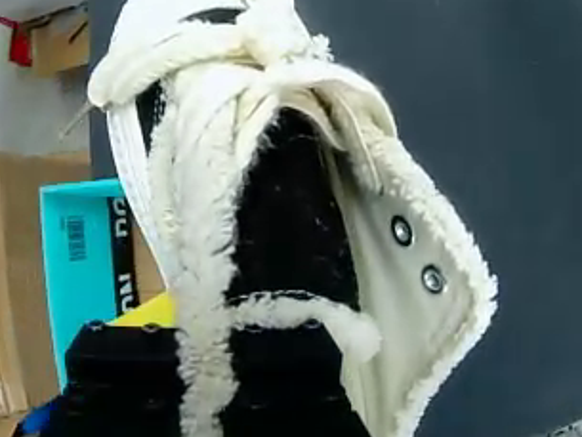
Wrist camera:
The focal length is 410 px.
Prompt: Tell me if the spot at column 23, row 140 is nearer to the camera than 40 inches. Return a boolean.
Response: false

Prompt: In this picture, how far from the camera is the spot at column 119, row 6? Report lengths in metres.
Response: 0.417 metres

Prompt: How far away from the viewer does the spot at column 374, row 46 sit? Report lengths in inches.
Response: 15.0 inches

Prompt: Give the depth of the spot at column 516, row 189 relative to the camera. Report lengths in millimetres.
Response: 371 millimetres

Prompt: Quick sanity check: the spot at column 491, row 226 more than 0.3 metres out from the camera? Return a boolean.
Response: true

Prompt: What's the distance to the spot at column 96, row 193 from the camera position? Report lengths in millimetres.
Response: 324 millimetres

